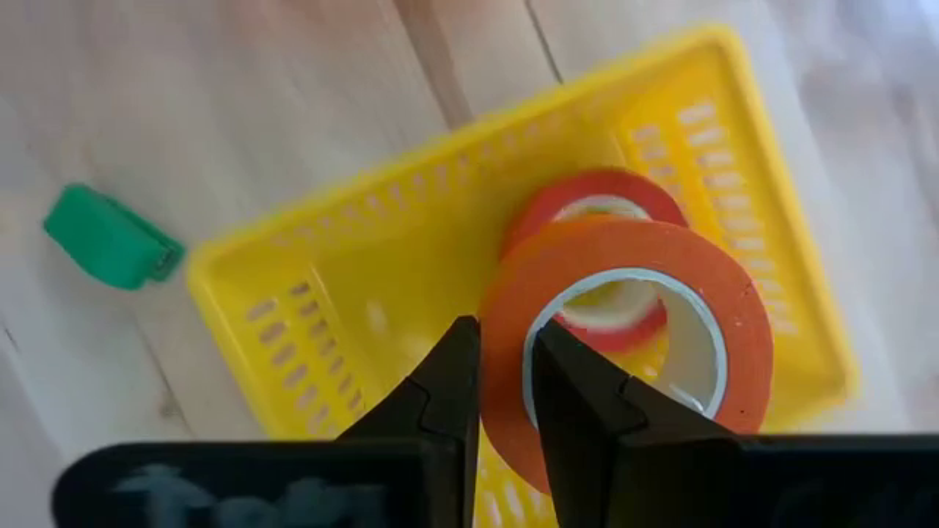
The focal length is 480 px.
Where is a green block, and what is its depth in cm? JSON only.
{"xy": [122, 250], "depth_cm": 15.2}
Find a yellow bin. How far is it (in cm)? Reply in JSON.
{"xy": [333, 288], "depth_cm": 17.1}
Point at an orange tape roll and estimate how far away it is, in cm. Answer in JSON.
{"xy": [589, 251], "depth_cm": 9.7}
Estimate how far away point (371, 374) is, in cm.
17.5
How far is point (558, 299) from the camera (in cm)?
9.8
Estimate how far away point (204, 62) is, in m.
0.165
